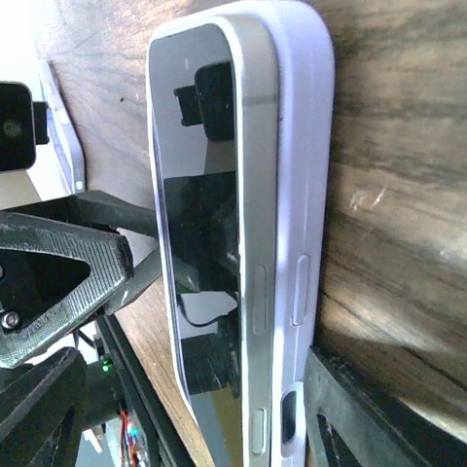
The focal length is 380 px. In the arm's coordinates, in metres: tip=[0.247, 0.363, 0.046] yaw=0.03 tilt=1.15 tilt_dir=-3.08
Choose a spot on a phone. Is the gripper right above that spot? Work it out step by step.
Phone: at (239, 135)
Where the gripper would land: (231, 357)
Offset right in the image: about 0.000 m
Offset up in the image: about 0.057 m
Image right, in the arm's axes = (cos(yaw), sin(yaw)) = (cos(0.03), sin(0.03)) = (1.000, 0.030)
Image up, in the arm's axes = (-sin(yaw), cos(yaw)) = (-0.030, 1.000)
Move = offset right * image right + offset up * image up = 0.000 * (1.000, 0.030) + 0.057 * (-0.030, 1.000) = (-0.002, 0.057) m
Target = tip + move = (0.247, 0.363) + (-0.002, 0.057) = (0.245, 0.420) m
Length of the move = sqrt((-0.002)^2 + 0.057^2) = 0.057 m
Lined up (within 0.02 m)? 0.057 >= 0.02, so no
